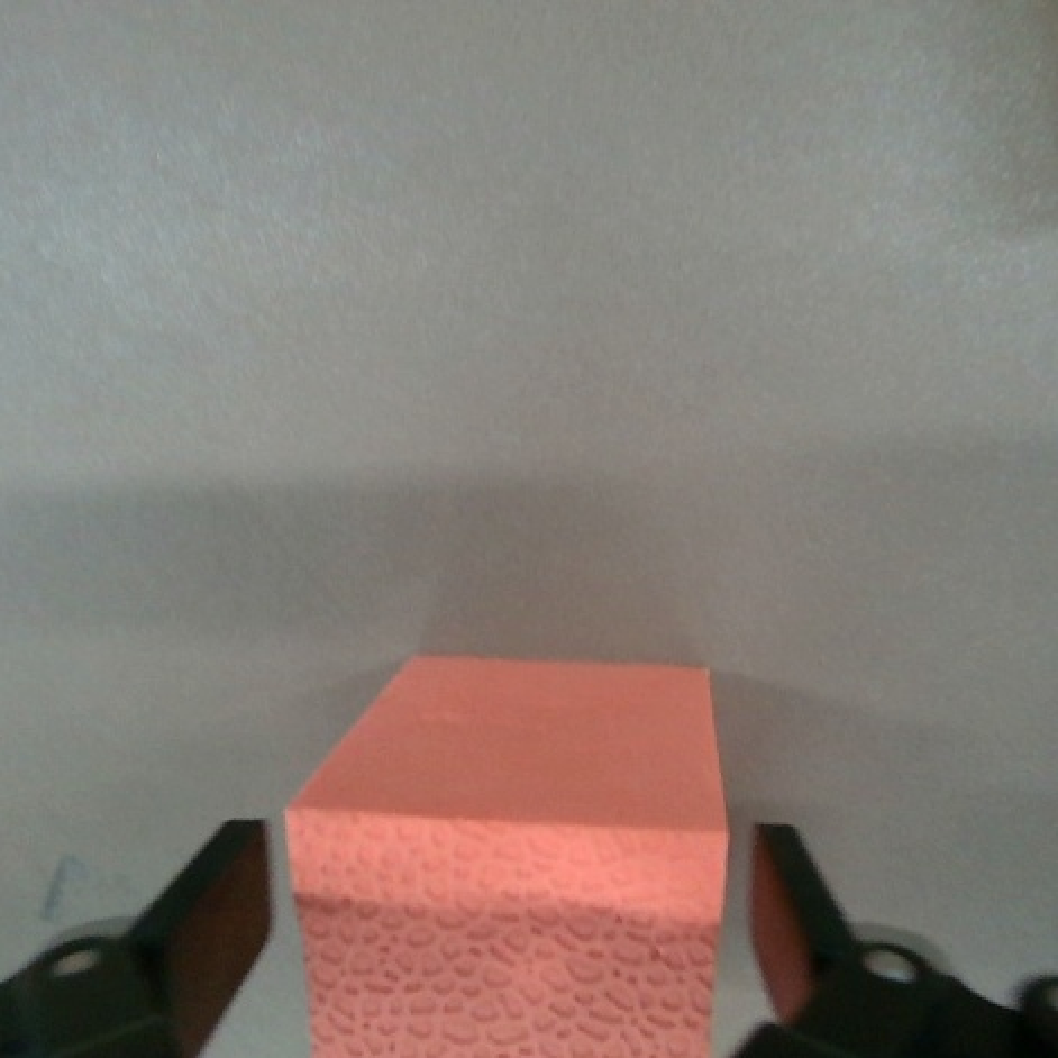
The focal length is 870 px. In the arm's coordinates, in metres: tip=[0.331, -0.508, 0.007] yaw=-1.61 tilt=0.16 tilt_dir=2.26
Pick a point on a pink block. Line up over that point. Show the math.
Pink block: pixel (508, 836)
Where the gripper would land: (509, 877)
Offset right in the picture ≈ 0.009 m
Offset up in the picture ≈ 0.033 m
Picture right, in the arm's axes = (cos(yaw), sin(yaw)) = (cos(-1.61), sin(-1.61)) = (-0.039, -0.999)
Picture up, in the arm's axes = (-sin(yaw), cos(yaw)) = (0.999, -0.039)
Move = offset right * picture right + offset up * picture up = 0.009 * (-0.039, -0.999) + 0.033 * (0.999, -0.039) = (0.033, -0.010) m
Target = tip + move = (0.331, -0.508) + (0.033, -0.010) = (0.364, -0.518) m
Length of the move = sqrt(0.033^2 + (-0.010)^2) = 0.034 m
Lined up already (within 0.02 m)? 0.034 >= 0.02, so no
